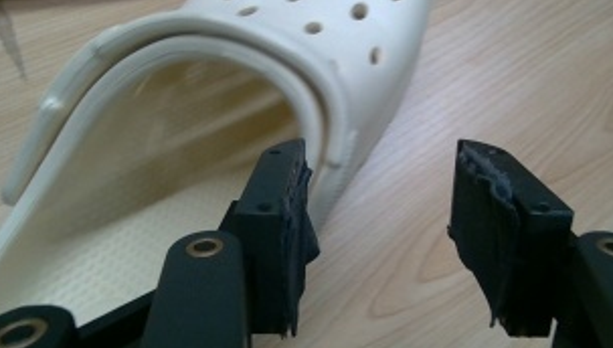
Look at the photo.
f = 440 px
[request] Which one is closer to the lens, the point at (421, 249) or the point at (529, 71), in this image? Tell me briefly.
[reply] Closer: the point at (421, 249)
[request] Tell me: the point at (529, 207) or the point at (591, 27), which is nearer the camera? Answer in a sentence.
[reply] The point at (529, 207) is closer to the camera.
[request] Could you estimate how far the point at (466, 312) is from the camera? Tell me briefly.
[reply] Roughly 19.6 cm from the viewpoint.
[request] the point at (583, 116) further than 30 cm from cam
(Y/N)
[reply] N
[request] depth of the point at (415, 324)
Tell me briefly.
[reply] Estimated at 19.2 cm.
